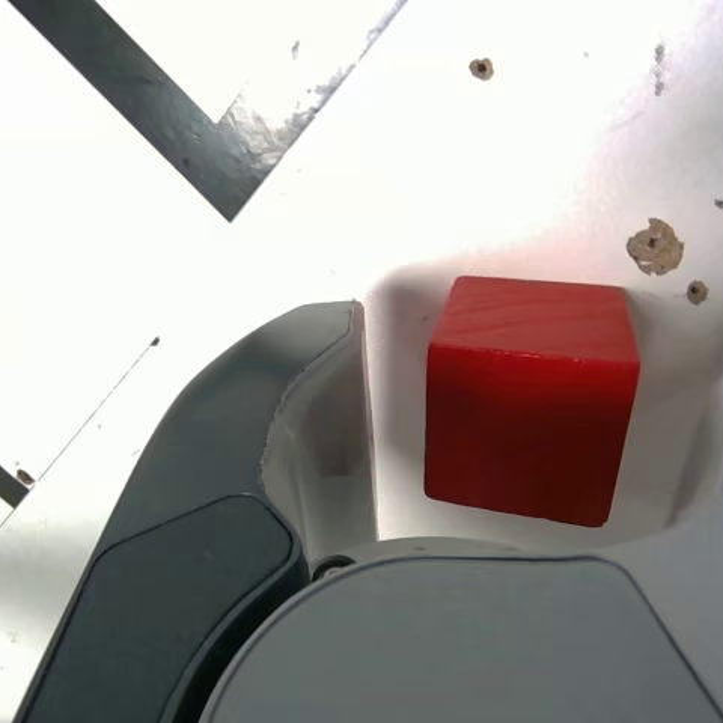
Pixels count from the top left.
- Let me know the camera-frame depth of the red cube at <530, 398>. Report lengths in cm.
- 11.5cm
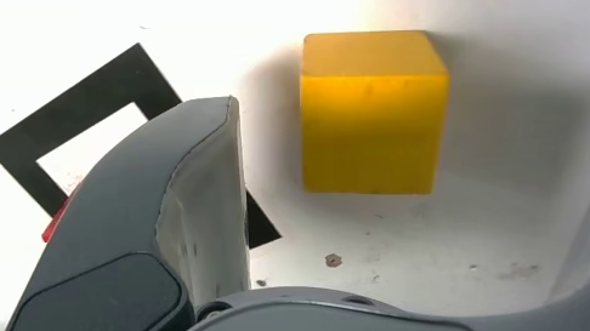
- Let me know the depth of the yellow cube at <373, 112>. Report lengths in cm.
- 13.4cm
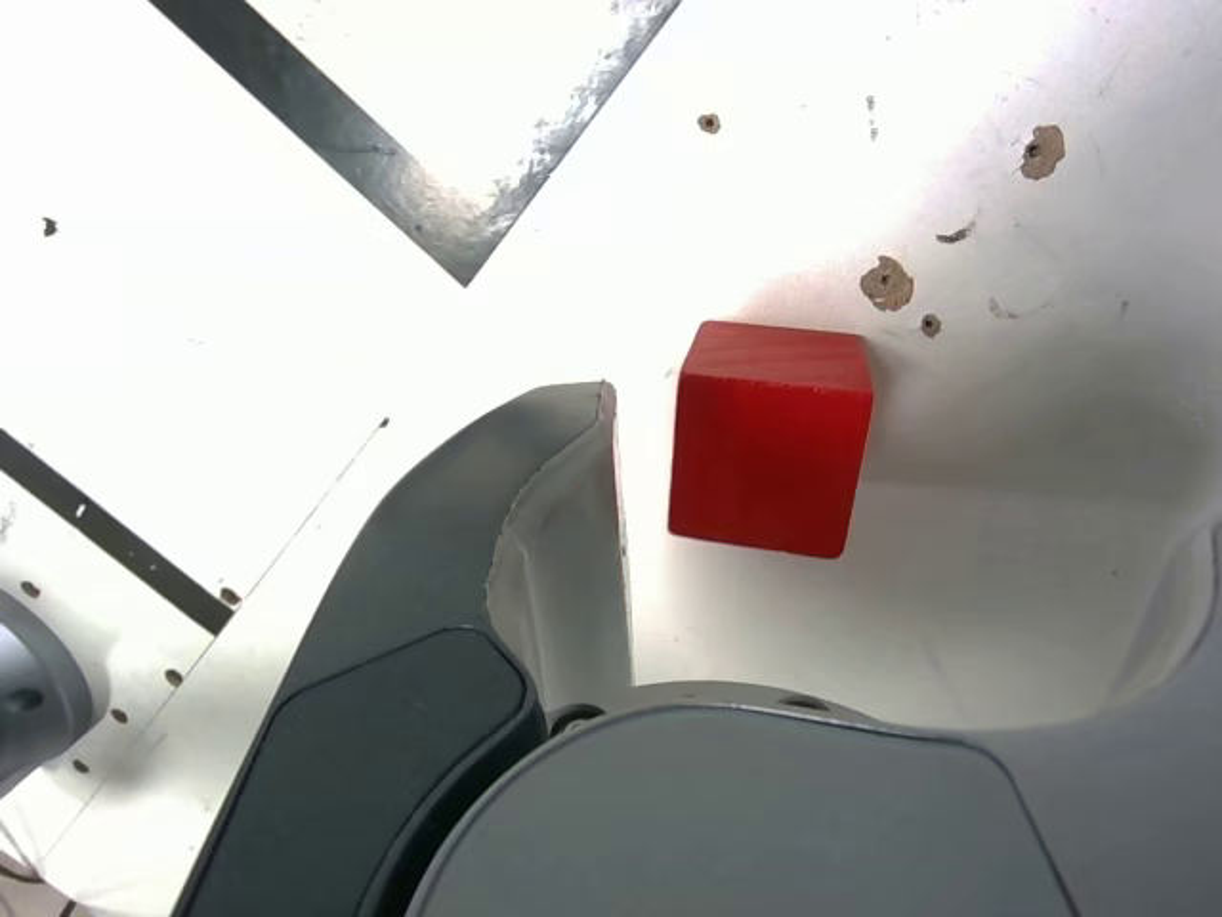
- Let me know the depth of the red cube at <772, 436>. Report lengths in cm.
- 15.5cm
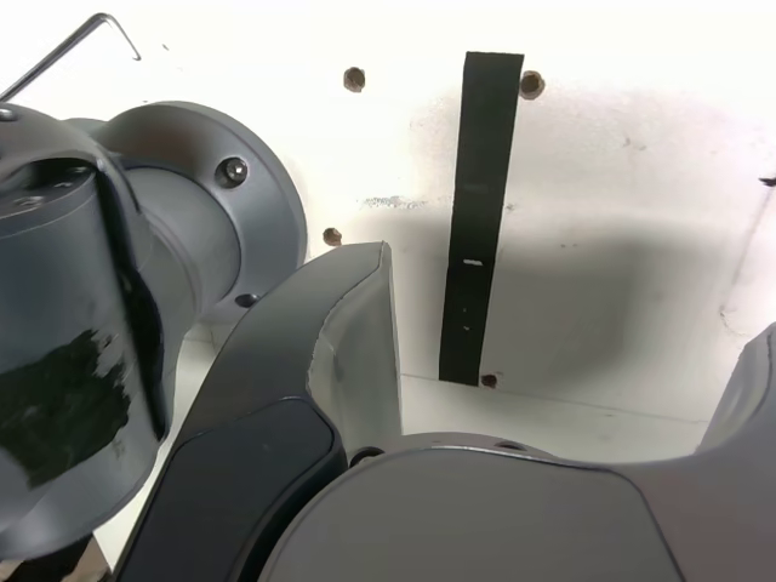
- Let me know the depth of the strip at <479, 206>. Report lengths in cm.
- 19.1cm
